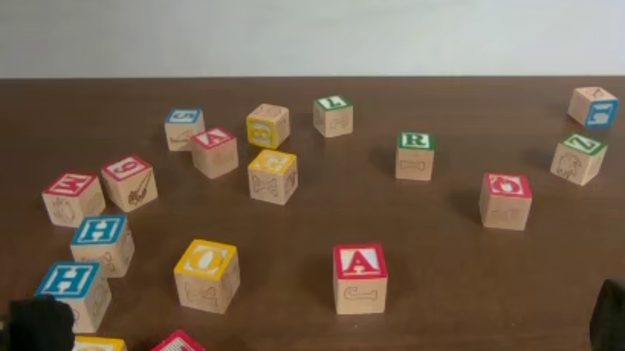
From the camera's viewpoint, the farther of the spot at pixel (280, 232) and the spot at pixel (608, 127) is the spot at pixel (608, 127).
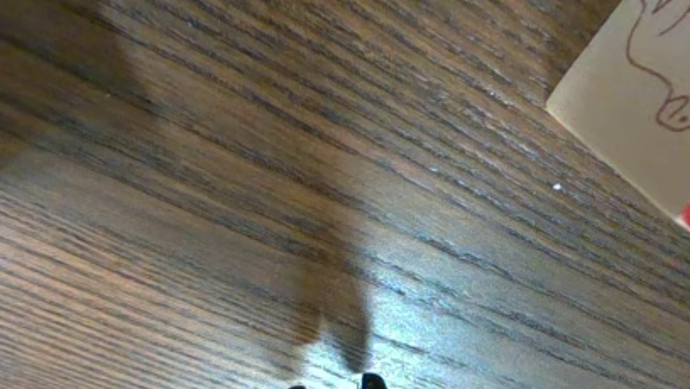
From the camera's viewpoint, the farther of the bare wooden table at (284, 117) and the spot at pixel (159, 374) is the spot at pixel (159, 374).
